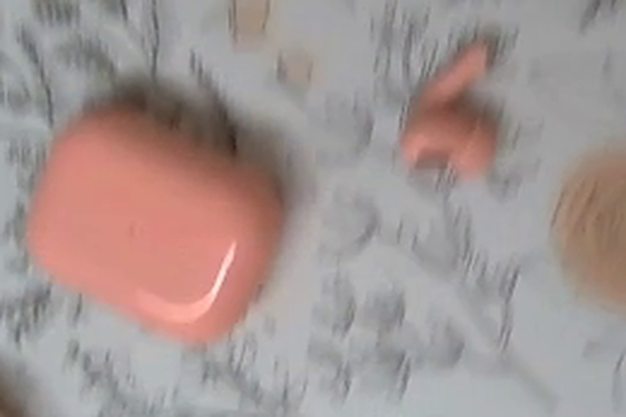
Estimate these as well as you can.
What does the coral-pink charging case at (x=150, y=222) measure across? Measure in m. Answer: The width across the coral-pink charging case at (x=150, y=222) works out to 0.058 m.
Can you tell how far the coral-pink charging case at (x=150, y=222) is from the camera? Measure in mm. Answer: The distance from the camera to the coral-pink charging case at (x=150, y=222) is 216 mm.
